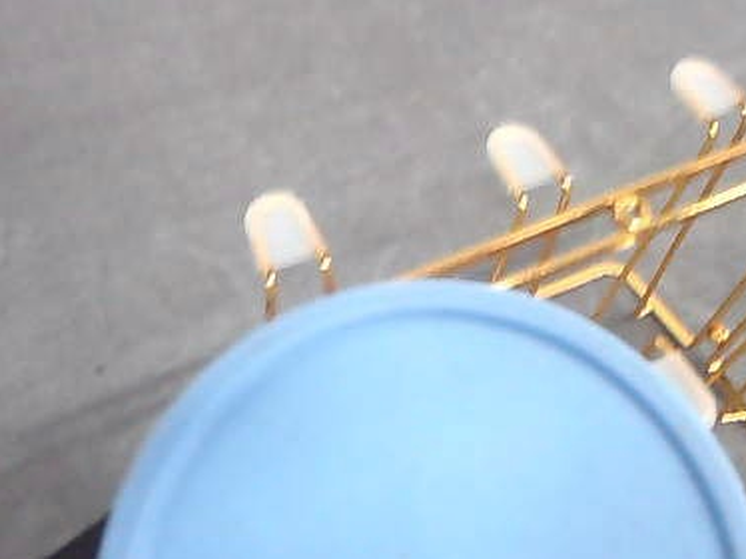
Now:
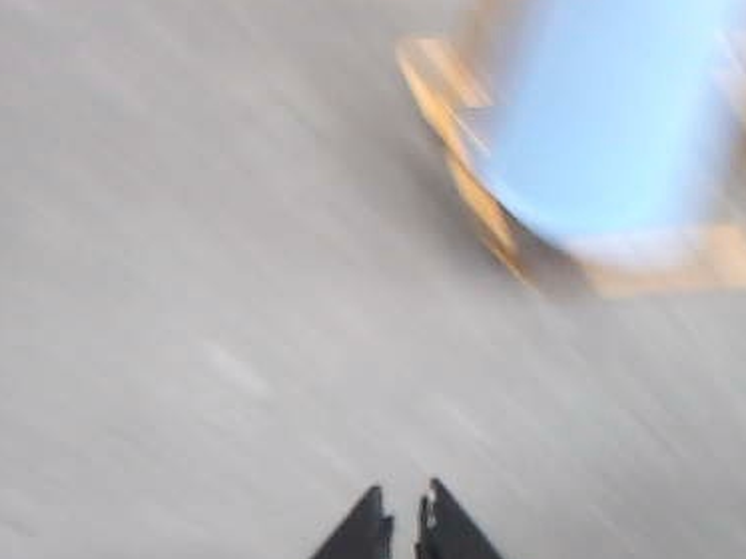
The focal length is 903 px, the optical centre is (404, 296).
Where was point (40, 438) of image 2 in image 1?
out of view
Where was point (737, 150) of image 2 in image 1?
hidden
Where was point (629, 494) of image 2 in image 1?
out of view
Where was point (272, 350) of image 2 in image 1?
out of view
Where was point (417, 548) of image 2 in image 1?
on the gripper
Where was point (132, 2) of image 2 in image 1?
out of view
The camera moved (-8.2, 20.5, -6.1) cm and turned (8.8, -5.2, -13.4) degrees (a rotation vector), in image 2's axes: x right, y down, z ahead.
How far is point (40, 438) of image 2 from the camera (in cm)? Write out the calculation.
Match in image 1: out of view, so can't triangulate
Depth ≈ 28.4 cm
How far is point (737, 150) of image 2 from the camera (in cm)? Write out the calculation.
Match in image 1: hidden, so can't triangulate
Depth ≈ 44.6 cm
